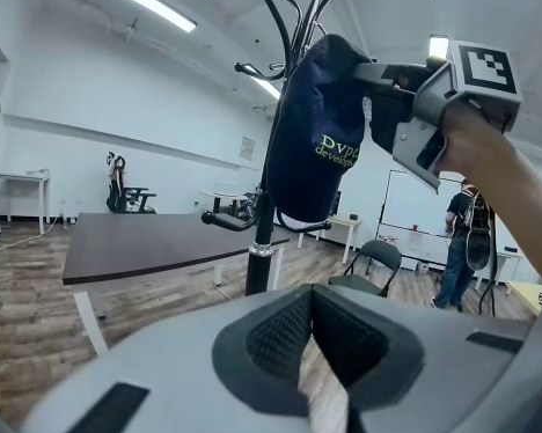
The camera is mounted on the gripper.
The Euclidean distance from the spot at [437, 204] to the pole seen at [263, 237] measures 3.0 metres.
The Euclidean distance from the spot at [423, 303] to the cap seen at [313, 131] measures 2.6 metres.
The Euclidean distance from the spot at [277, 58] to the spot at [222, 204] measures 3.2 metres.
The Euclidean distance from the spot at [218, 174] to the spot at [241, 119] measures 1.5 metres.
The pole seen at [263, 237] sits 0.4 metres from the camera.
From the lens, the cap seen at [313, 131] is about 0.2 metres away.
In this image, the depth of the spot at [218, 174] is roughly 4.1 metres.
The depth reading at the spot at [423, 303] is 1.6 metres.
